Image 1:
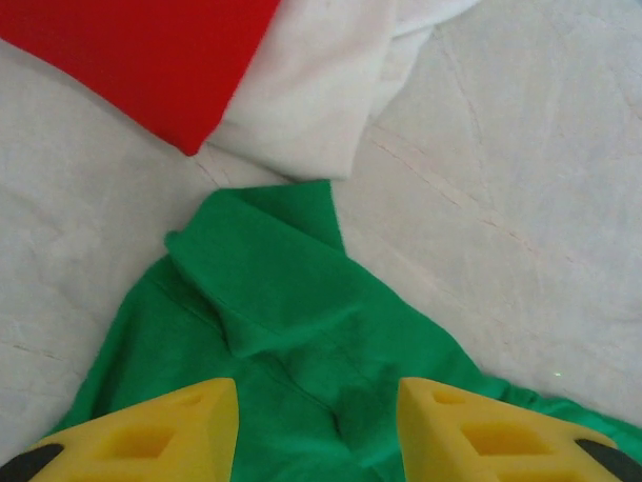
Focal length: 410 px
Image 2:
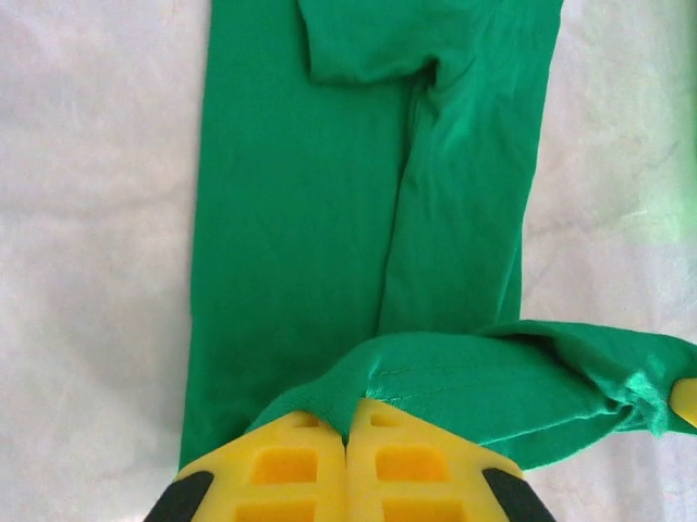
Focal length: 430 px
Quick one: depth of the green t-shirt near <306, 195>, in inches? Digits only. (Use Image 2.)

8.2

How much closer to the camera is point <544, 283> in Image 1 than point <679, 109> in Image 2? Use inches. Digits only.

7.8

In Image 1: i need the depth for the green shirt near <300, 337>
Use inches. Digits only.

5.9

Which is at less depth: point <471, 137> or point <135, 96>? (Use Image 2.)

point <135, 96>

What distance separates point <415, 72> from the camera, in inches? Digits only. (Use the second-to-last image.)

6.7

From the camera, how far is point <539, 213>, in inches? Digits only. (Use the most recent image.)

12.0

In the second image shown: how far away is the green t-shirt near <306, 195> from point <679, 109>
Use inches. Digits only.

16.5

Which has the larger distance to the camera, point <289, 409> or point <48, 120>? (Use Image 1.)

point <289, 409>

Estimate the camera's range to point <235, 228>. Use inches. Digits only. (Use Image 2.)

7.5

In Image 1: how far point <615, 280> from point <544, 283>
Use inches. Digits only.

2.3

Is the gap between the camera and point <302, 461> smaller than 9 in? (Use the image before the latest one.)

Yep

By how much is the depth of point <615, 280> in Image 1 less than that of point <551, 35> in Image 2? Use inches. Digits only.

2.1

